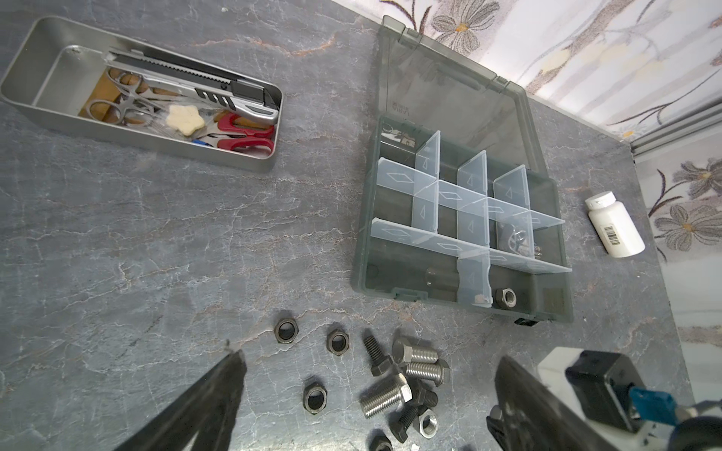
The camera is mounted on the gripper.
Range to the black screw located at x=397, y=426 in cm? Reply in plain English.
Answer: Roughly 24.9 cm.
Robot, how far forward along the approach axis is the silver nut located at x=425, y=421 from your fingertips in cm? Reply in plain English.
Answer: 8.8 cm forward.
Can you see if the black nut located at x=314, y=393 is left of the fingertips?
Answer: yep
